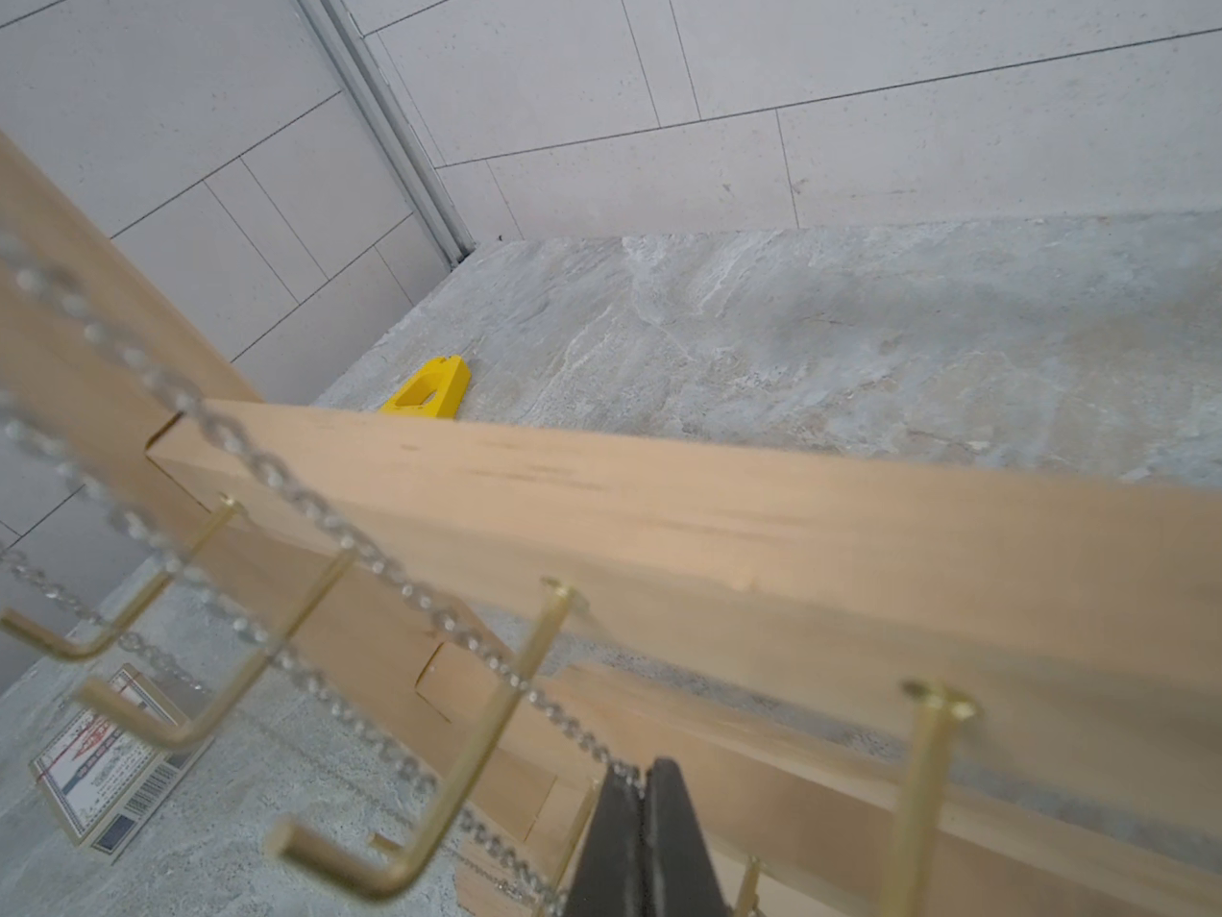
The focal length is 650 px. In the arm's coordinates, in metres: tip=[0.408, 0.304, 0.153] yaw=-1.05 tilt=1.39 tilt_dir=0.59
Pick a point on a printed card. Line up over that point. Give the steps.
Printed card: pixel (115, 757)
Where the gripper would land: (643, 790)
Offset right in the picture: about -0.329 m
Offset up in the picture: about 0.115 m
Picture right, in the arm's axes = (cos(yaw), sin(yaw)) = (cos(-1.05), sin(-1.05)) = (0.498, -0.867)
Picture up, in the arm's axes = (-sin(yaw), cos(yaw)) = (0.867, 0.498)
Move = offset right * picture right + offset up * picture up = -0.329 * (0.498, -0.867) + 0.115 * (0.867, 0.498) = (-0.064, 0.343) m
Goal = tip + move = (0.408, 0.304) + (-0.064, 0.343) = (0.344, 0.647) m
Length of the move = sqrt((-0.064)^2 + 0.343^2) = 0.349 m
Lined up already (within 0.02 m)? 0.349 >= 0.02, so no
